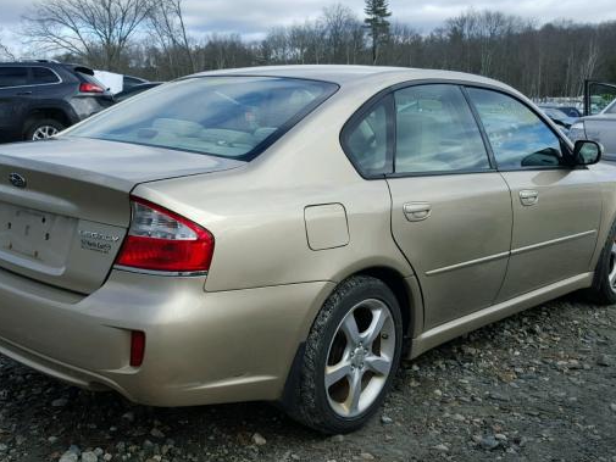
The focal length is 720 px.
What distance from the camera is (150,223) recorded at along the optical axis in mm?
2363

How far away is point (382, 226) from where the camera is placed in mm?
2931

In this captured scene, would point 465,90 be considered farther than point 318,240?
Yes

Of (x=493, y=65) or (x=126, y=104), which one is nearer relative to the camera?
(x=126, y=104)

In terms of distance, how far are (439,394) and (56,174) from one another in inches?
80.4

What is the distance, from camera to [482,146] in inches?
145

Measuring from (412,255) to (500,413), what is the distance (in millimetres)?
876

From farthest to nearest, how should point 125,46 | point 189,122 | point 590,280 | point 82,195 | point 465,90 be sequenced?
point 125,46 > point 590,280 > point 465,90 > point 189,122 > point 82,195

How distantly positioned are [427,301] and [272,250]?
102 centimetres

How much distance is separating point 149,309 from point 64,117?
9.89 m

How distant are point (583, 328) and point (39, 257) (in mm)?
3333

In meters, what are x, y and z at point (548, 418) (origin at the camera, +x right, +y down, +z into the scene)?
(1.10, 0.86, 3.25)

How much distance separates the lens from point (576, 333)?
439 cm

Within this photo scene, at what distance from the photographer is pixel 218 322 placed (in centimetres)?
240

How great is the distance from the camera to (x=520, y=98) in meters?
4.13

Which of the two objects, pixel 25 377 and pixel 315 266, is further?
pixel 25 377

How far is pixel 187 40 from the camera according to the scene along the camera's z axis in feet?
175

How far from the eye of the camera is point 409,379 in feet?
11.8

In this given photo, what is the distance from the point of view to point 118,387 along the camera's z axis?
94.4 inches

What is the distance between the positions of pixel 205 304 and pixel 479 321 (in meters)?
1.78

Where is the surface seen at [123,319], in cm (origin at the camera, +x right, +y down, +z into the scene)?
(-60, 29, 231)

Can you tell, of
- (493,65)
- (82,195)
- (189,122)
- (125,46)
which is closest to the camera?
(82,195)

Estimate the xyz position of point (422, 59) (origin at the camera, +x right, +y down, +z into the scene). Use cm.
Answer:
(1114, -1670, 7002)
